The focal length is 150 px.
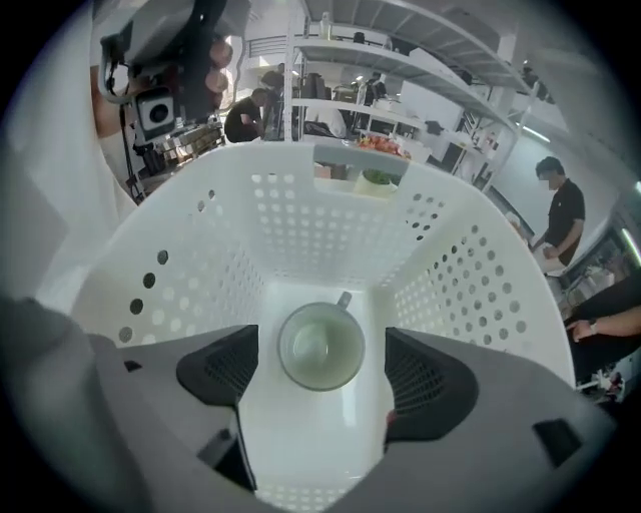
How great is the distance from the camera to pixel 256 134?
73.54 inches

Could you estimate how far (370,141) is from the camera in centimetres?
31.1

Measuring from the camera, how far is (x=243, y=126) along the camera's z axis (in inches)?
64.54

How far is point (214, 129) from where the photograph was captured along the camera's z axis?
2242mm

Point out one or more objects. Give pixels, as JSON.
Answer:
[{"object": "basket", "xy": [331, 231]}]

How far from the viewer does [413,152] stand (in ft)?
3.300

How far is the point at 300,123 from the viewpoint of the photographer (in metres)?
1.374

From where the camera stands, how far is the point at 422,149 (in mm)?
975

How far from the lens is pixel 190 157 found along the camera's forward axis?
1.864m
